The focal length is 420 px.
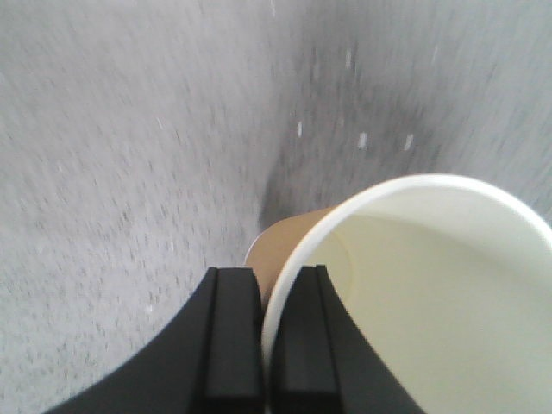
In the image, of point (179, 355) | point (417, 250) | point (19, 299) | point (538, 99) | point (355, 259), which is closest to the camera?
point (179, 355)

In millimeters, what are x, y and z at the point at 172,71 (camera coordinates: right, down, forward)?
(-68, -85, 309)

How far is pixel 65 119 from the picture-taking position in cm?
31.3

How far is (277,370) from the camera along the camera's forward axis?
7.4 centimetres

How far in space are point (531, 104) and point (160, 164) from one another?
0.242 meters

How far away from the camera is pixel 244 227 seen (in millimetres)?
279

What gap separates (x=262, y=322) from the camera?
86 mm

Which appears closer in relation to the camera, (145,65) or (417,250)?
(417,250)

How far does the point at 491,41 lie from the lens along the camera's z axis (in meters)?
0.278

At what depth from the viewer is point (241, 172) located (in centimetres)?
28.7

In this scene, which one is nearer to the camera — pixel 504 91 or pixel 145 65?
pixel 504 91

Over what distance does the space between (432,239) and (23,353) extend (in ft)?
0.893

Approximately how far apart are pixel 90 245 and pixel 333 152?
0.176 metres

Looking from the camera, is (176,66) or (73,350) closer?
(73,350)

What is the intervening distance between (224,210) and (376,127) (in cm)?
11.4

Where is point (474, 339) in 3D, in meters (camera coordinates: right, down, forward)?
(0.066, 0.047, 0.136)

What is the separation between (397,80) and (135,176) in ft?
0.618

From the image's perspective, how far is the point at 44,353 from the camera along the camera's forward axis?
0.927 ft

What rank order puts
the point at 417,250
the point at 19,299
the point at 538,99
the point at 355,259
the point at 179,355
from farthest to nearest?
the point at 19,299 → the point at 538,99 → the point at 355,259 → the point at 417,250 → the point at 179,355

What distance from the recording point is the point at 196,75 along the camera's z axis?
0.306m

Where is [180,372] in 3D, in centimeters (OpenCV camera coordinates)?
(-1.4, 2.9, 6.8)

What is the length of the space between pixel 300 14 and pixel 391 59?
0.072 m

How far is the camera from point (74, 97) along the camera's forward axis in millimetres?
315
